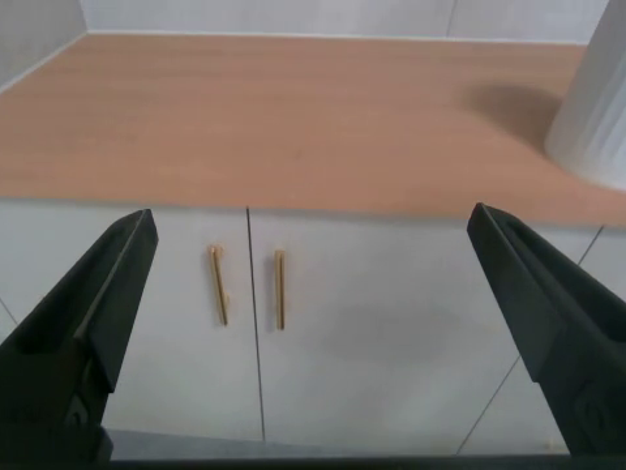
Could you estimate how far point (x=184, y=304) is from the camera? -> approximately 24.4 inches
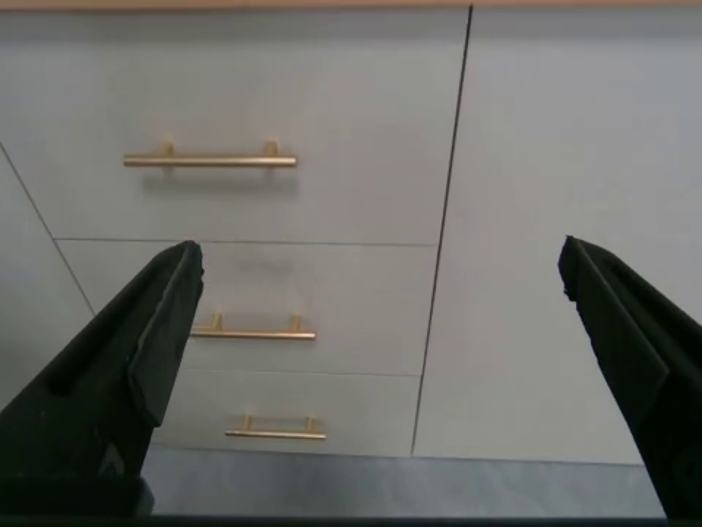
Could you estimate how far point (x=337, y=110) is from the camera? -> approximately 15.6 inches
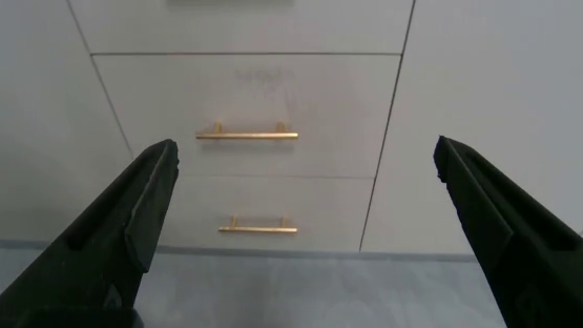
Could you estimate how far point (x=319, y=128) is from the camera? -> approximately 21.2 inches
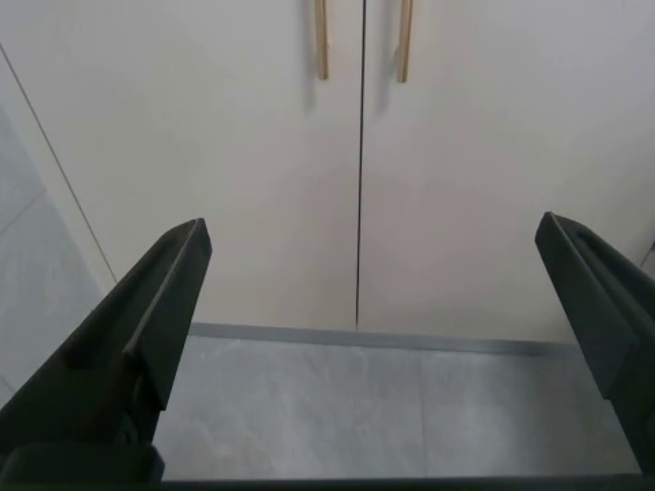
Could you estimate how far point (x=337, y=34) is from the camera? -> approximately 18.3 inches
